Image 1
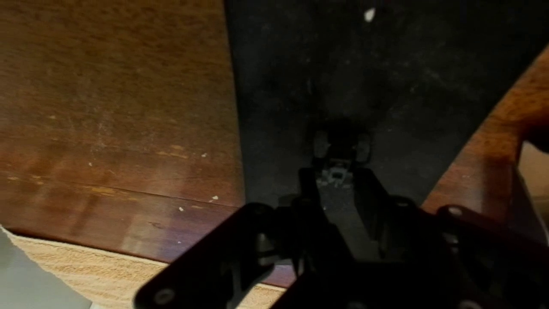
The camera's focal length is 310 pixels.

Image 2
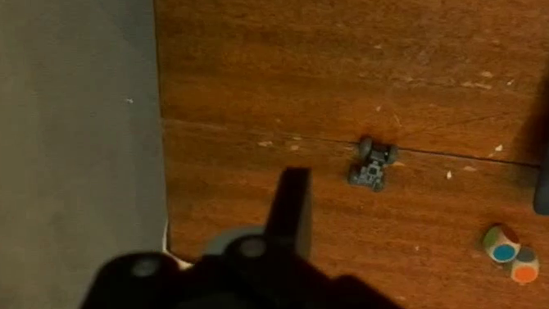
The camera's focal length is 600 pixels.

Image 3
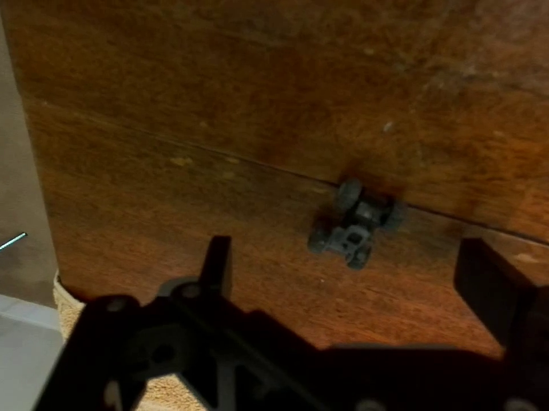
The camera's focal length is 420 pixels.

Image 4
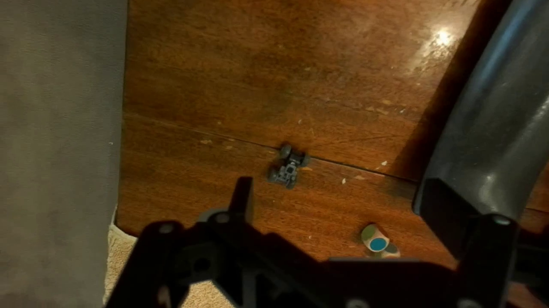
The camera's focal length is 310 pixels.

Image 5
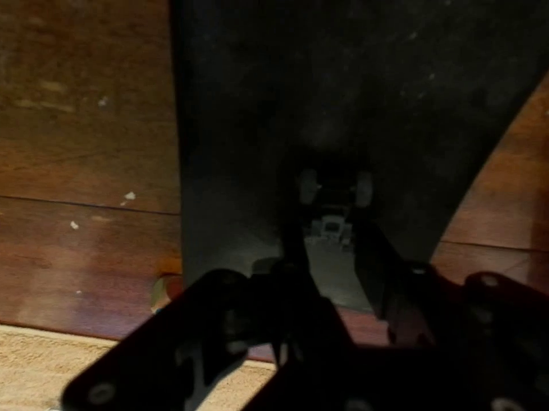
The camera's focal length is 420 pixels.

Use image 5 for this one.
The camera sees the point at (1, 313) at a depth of 28 cm.
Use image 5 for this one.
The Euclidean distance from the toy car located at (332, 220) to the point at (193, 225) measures 7 cm.
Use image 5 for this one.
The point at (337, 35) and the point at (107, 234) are 15 cm apart.
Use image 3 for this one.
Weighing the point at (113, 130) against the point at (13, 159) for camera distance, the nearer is the point at (113, 130).
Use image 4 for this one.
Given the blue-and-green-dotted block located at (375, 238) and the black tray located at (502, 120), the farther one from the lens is the blue-and-green-dotted block.
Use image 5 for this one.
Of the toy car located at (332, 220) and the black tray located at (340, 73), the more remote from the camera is the toy car.
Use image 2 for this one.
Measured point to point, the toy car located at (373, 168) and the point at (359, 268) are 11 cm apart.
